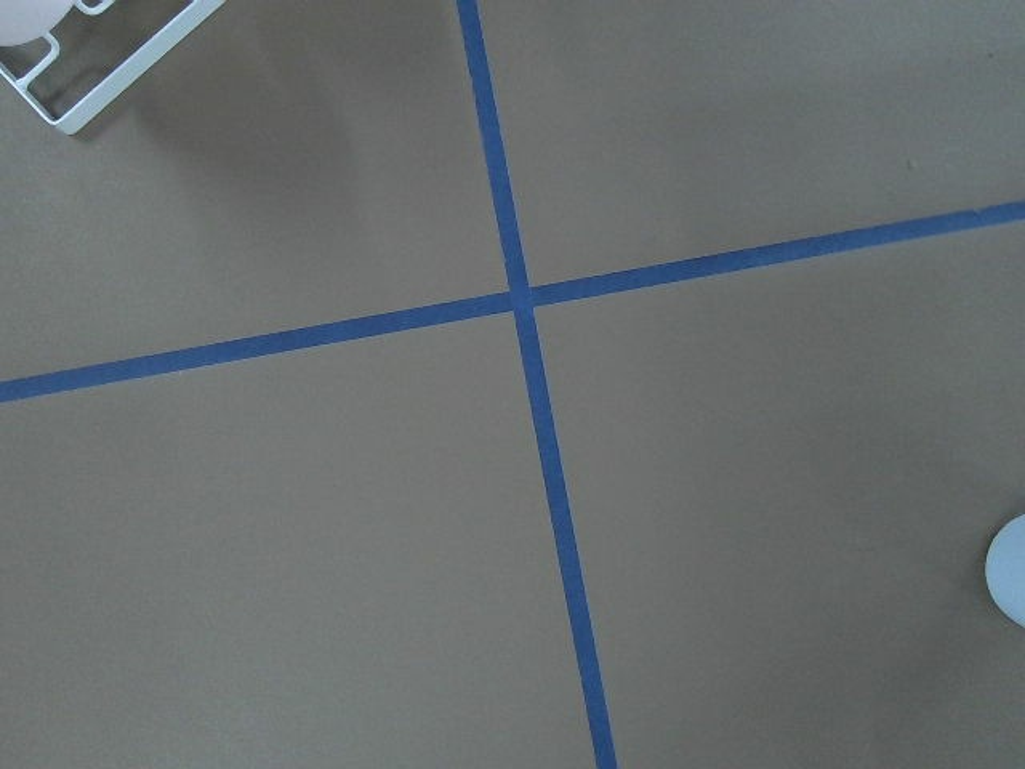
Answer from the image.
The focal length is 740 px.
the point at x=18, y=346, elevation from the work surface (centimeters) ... 0
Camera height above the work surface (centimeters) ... 37
